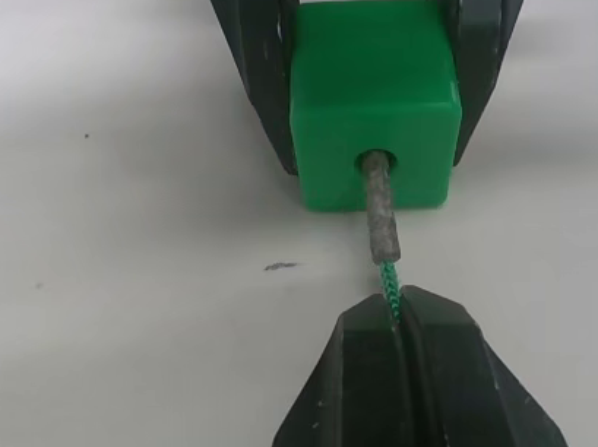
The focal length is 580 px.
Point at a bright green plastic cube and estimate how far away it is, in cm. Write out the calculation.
Position in the image: (375, 79)
Edges: (292, 108), (460, 101)
Size in the image = √((460 - 292)² + (108 - 101)²) = 168 px
True size ≈ 2.8 cm
Depth = focal length × true size / size in the image = 580 × 2.8 / 168 = 9.7 cm
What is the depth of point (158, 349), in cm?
10.2
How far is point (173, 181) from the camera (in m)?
0.122
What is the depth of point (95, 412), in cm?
9.7
